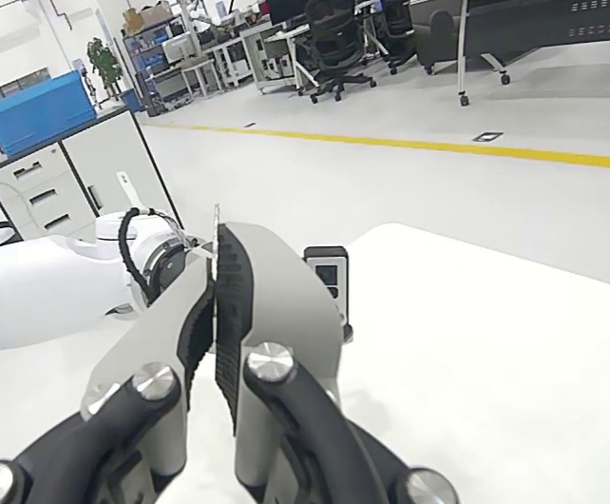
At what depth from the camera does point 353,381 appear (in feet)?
1.59

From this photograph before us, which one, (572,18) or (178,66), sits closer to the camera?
(572,18)

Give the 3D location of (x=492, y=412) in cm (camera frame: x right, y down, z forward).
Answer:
(15.4, 13.2, 41.8)

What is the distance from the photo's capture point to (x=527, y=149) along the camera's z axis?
2340 mm

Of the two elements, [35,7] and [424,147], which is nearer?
[424,147]

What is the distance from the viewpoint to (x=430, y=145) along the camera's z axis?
2.71 meters

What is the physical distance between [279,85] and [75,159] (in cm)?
323.5

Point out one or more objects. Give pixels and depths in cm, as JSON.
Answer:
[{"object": "key", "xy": [224, 241], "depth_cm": 11.7}]

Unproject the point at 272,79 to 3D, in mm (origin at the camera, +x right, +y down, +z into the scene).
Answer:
(-322, -1844, 4873)

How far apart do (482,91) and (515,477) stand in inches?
124.80

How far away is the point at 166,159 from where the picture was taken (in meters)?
4.24

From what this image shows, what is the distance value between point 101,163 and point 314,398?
2.14 meters

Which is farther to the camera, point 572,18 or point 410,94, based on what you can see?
point 410,94

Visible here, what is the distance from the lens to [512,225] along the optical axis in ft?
6.17

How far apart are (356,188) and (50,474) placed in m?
2.54

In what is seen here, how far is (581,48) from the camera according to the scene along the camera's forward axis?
3.29 metres

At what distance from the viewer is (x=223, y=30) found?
518.2 centimetres

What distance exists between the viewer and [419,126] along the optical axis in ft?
9.93
